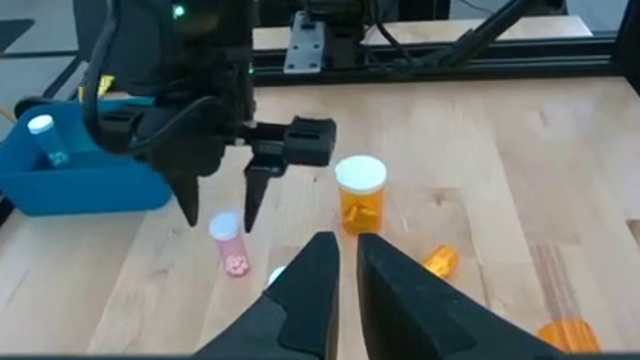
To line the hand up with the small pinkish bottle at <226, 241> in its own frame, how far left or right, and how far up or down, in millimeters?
The gripper should go 75 mm to the left and 141 mm down.
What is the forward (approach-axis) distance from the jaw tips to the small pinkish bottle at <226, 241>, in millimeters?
Something like 271 mm.
